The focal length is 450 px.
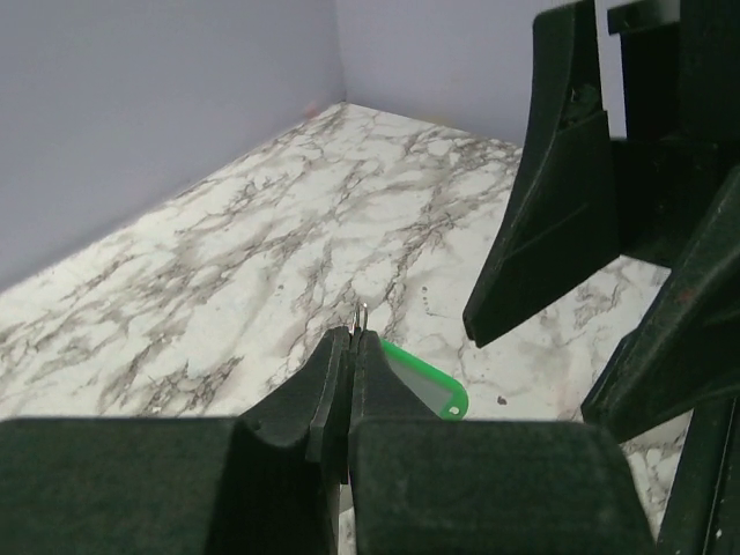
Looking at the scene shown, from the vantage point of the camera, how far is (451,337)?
464 mm

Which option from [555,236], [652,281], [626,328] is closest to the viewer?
[555,236]

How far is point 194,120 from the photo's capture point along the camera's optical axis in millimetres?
694

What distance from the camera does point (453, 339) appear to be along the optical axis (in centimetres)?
46.2

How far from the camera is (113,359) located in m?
0.472

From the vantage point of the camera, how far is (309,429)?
7.0 cm

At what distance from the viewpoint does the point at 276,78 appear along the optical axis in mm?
786

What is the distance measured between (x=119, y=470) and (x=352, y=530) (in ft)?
0.152

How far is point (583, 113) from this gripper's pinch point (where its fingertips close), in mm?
113

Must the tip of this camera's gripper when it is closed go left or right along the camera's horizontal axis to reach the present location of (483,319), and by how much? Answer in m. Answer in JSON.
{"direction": "right", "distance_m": 0.047}

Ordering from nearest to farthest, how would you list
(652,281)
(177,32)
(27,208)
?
(652,281)
(27,208)
(177,32)

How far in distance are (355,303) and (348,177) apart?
27.2 cm

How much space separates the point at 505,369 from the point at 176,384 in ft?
1.052

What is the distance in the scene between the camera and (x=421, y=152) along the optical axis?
747mm

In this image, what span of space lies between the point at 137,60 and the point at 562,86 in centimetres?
62.1

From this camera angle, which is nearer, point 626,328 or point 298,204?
point 626,328

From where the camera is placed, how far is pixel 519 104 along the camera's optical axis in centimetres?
73.4

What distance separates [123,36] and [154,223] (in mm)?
242

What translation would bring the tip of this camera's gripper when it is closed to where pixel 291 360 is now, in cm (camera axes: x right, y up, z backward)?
(-7.6, -5.9, -30.7)

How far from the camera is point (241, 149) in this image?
0.785m

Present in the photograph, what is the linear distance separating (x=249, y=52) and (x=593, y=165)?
70.4 cm

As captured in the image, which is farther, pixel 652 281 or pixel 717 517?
pixel 652 281

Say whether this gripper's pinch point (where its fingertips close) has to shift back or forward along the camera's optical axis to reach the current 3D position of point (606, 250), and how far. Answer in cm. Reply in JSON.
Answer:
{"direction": "forward", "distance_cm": 3.2}

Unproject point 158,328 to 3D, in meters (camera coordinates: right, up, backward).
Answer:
(-0.237, -0.050, -0.498)

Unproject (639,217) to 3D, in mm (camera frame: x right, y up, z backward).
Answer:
(104, 25, -175)

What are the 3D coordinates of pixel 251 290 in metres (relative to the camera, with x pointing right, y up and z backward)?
(-0.144, -0.009, -0.533)

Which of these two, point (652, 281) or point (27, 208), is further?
point (27, 208)
